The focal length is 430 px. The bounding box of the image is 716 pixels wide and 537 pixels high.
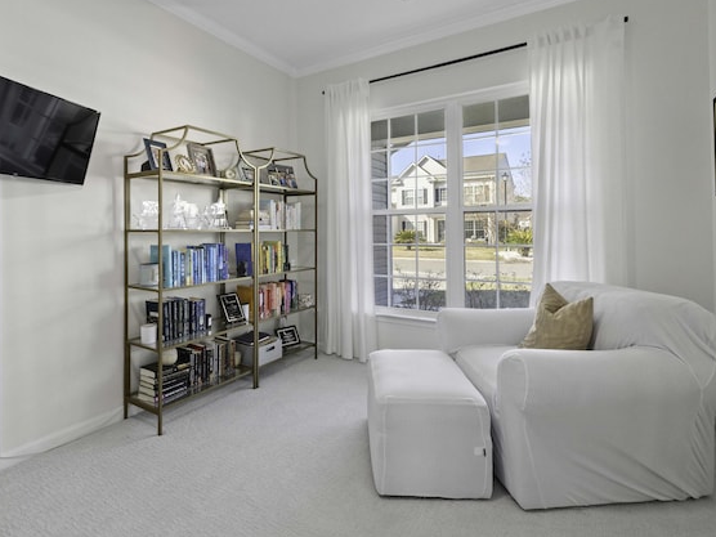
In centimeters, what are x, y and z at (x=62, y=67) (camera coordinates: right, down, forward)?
(-167, -113, 233)

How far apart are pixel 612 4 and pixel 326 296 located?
3121 millimetres

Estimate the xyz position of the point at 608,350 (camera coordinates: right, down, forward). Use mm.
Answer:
(1115, 368, 1959)

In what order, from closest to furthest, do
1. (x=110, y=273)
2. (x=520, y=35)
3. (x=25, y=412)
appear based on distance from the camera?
(x=25, y=412), (x=110, y=273), (x=520, y=35)

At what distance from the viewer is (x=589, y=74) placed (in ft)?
9.62

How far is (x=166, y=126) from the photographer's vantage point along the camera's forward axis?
2.96 metres

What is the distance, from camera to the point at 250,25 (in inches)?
132

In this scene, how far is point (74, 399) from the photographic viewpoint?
96.2 inches

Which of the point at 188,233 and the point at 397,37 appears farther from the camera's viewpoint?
the point at 397,37

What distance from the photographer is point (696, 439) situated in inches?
71.5

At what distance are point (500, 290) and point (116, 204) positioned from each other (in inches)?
113

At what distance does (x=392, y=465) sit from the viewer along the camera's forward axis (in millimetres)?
1877

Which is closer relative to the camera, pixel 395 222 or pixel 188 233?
pixel 188 233

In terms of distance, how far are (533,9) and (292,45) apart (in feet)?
6.37

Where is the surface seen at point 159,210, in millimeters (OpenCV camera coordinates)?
(-1194, -347, 2497)

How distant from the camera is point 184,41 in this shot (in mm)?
3095

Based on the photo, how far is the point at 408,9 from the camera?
3228 mm

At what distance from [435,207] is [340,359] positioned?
5.31 feet

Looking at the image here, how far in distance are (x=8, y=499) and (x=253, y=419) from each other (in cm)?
124

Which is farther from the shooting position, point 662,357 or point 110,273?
point 110,273

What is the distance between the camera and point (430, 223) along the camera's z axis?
3.75 metres

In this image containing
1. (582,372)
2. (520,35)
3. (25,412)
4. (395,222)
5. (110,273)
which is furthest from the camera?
(395,222)

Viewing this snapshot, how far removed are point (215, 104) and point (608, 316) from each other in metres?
3.09
